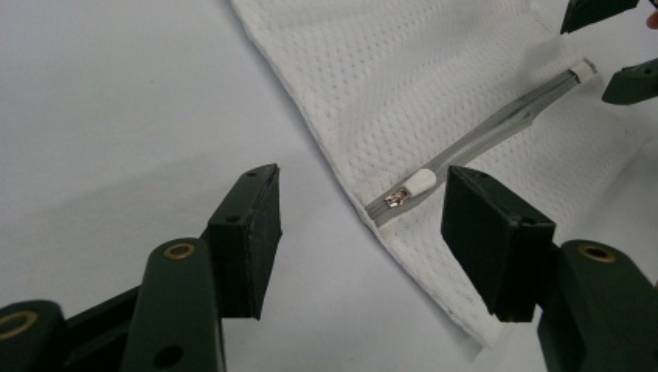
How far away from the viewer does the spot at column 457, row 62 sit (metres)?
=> 0.233 meters, roughly.
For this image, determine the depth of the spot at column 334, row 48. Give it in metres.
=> The depth is 0.189 meters.
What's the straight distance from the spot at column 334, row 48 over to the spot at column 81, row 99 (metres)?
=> Estimated: 0.124 meters.
